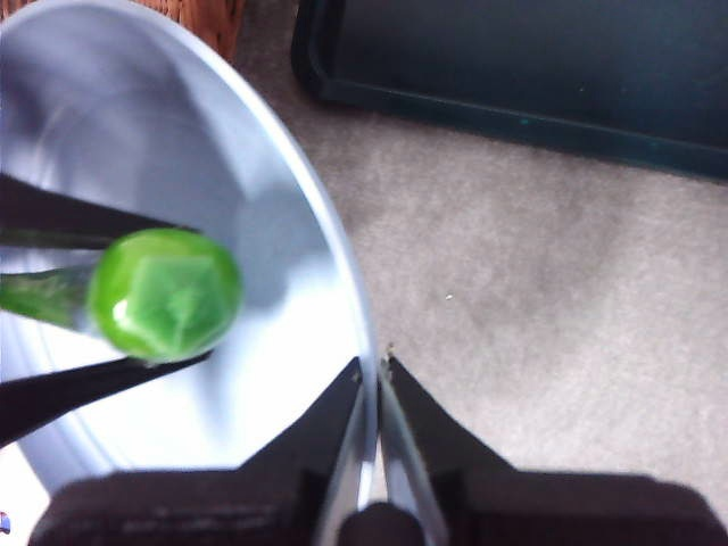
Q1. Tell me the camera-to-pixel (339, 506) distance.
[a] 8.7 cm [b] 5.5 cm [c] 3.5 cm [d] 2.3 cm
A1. a

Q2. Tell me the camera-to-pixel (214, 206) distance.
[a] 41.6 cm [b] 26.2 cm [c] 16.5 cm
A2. c

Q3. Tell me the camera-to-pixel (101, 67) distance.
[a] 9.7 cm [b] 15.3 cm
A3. b

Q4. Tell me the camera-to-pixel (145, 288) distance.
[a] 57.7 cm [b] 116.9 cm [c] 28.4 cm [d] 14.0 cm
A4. d

